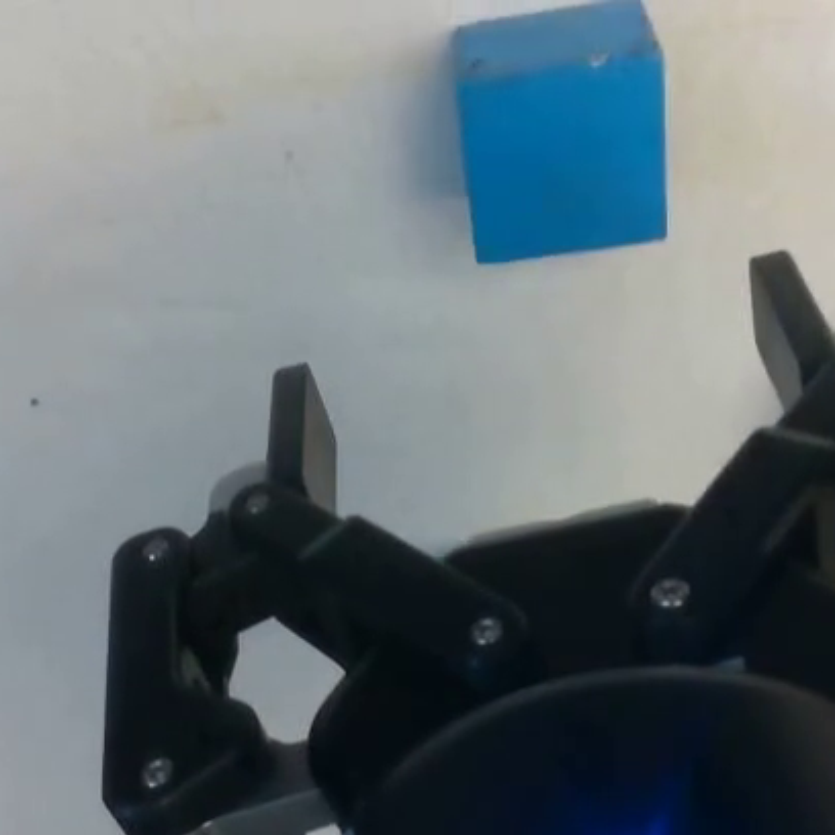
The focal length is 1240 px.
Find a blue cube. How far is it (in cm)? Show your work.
Position in the image: (563, 127)
Opposite edges: (461, 143), (666, 116)
Span in the image = sqrt((666 - 461)^2 + (143 - 116)^2) = 207 px
Physical span: about 5.0 cm
Depth = focal length * physical span / span in the image = 1240 * 5.0 / 207 = 30.0 cm
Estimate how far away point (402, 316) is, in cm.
39.3
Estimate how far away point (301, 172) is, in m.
0.37
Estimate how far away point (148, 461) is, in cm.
43.1
